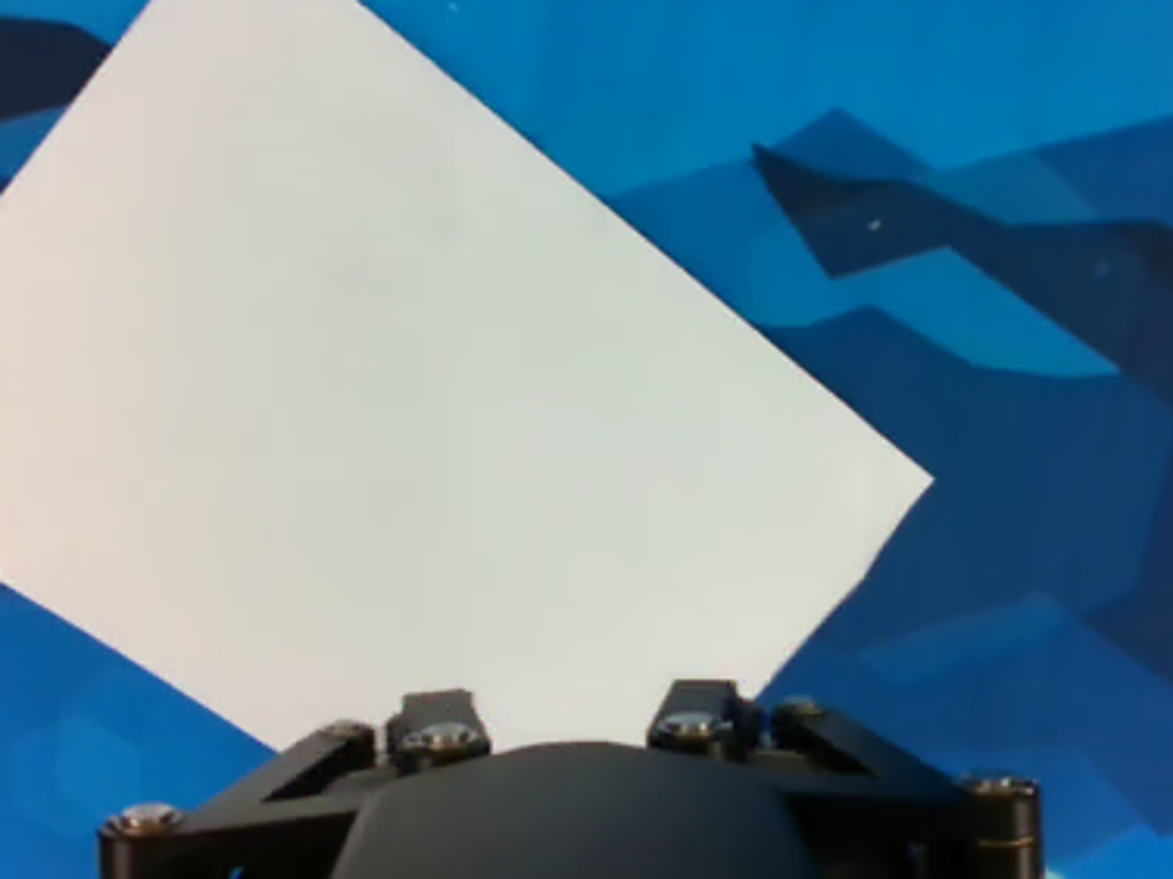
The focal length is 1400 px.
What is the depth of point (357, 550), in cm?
46.5
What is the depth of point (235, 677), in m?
0.469
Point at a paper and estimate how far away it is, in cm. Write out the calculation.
Location: (304, 394)
Opposite edges: (194, 692), (583, 189)
Span in pixels = sqrt((583 - 194)^2 + (692 - 189)^2) = 636 px
Actual span: about 21.0 cm
Distance from the camera = focal length * actual span / span in pixels = 1400 * 21.0 / 636 = 46.2 cm
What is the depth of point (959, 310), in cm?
48.0
